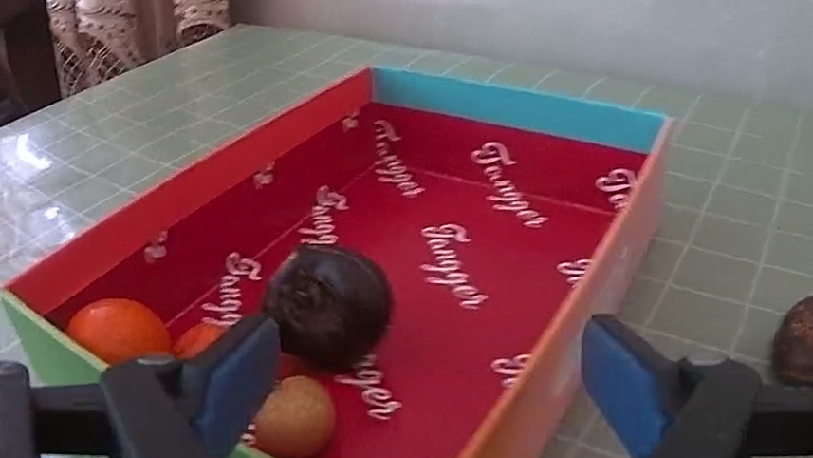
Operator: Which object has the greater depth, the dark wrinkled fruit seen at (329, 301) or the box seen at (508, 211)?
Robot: The box sits farther back.
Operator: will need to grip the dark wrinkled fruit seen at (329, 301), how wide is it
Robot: About 4.4 cm across.
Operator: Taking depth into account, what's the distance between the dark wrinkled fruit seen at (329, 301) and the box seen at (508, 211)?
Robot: My estimate is 13.5 cm.
